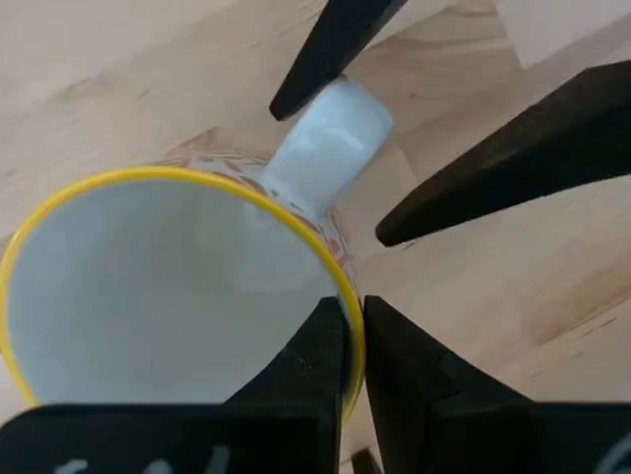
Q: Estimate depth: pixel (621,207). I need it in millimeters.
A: 240mm.
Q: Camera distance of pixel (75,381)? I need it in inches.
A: 4.3in.
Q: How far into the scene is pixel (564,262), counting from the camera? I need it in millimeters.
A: 238mm.
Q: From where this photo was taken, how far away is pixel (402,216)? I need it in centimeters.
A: 10.1cm.
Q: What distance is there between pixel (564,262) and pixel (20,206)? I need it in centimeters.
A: 28.1cm.
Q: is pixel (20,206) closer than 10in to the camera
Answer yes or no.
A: Yes.
